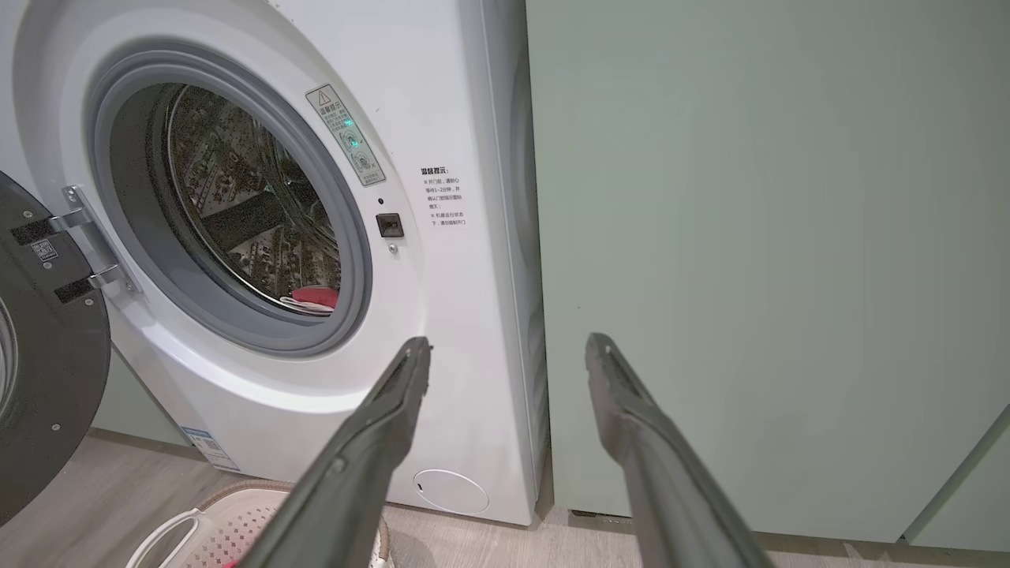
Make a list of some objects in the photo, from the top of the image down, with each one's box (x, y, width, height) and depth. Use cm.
1. white washing machine: [0, 0, 547, 525], 34.5 cm
2. light green cabinet: [527, 0, 483, 541], 26.2 cm
3. red cloth: [292, 287, 46, 21], 53.8 cm
4. light green cabinet: [92, 349, 99, 97], 63.3 cm
5. pink laundry basket: [126, 480, 268, 88], 51.2 cm

